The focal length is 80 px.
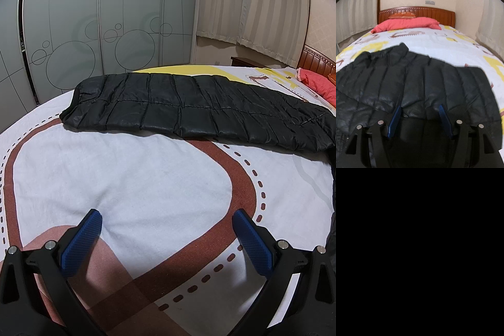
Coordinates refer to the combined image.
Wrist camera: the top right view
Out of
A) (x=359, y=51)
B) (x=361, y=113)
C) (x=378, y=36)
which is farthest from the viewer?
(x=378, y=36)

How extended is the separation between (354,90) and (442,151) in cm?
21.2

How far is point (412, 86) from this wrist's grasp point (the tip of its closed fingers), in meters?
0.050

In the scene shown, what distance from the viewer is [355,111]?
0.107 m

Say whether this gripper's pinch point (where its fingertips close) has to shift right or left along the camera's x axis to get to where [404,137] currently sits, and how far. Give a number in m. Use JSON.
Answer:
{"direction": "left", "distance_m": 0.022}

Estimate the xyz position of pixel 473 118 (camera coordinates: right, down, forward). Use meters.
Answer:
(0.090, 0.056, 0.102)

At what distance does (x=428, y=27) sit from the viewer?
2.588ft

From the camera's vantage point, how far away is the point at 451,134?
0.193 feet

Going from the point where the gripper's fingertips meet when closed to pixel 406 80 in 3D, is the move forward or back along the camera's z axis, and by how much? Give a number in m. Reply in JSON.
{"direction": "forward", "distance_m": 0.040}

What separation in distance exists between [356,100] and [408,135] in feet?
0.421

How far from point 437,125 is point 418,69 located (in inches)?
5.20

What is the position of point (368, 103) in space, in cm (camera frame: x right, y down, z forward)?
(-9.8, 3.6, 12.4)

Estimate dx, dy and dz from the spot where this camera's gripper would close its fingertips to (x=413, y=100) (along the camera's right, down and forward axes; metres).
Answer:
(-0.012, -0.014, 0.008)

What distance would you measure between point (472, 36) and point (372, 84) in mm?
1152

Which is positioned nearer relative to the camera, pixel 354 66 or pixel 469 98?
pixel 469 98

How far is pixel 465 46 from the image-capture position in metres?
0.425

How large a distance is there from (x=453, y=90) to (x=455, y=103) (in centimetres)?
3.1

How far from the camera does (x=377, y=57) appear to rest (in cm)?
22.9

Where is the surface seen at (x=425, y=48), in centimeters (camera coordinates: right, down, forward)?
(2.5, -15.3, 31.7)

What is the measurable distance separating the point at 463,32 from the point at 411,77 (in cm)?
127.5

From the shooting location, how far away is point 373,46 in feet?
1.245

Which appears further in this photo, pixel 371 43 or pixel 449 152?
pixel 371 43

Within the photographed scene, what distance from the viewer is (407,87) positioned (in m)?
0.155

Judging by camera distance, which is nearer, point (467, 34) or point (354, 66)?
point (354, 66)

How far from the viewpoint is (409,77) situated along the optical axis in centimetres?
17.3

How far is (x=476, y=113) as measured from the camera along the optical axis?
10.6 centimetres

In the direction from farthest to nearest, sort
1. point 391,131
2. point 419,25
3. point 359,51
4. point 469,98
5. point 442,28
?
1. point 442,28
2. point 419,25
3. point 359,51
4. point 469,98
5. point 391,131
